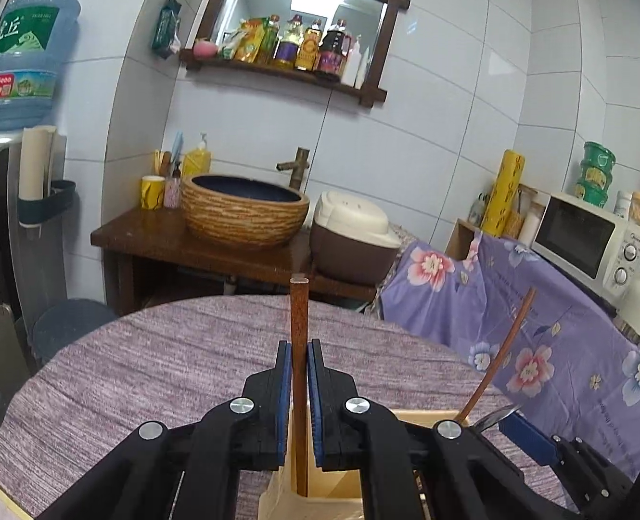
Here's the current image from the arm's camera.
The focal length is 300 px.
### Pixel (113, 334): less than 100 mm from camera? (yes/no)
no

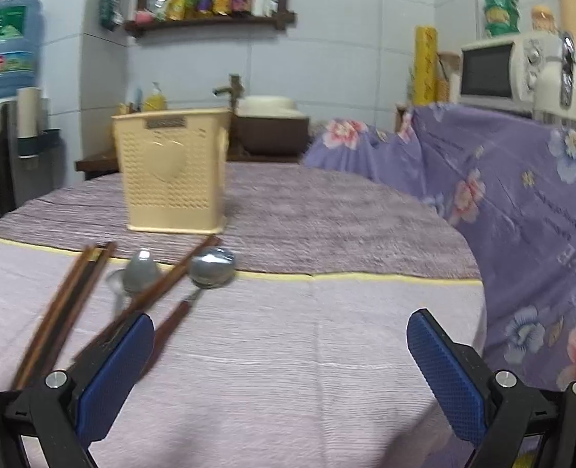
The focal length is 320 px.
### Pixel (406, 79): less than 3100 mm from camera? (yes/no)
yes

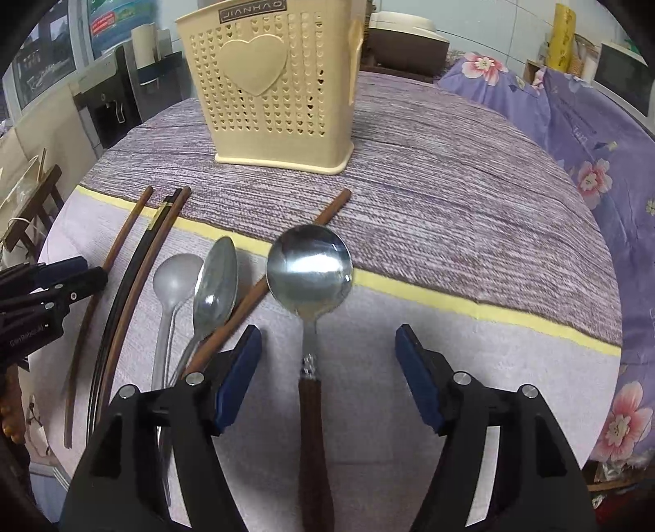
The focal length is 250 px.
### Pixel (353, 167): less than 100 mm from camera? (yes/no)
no

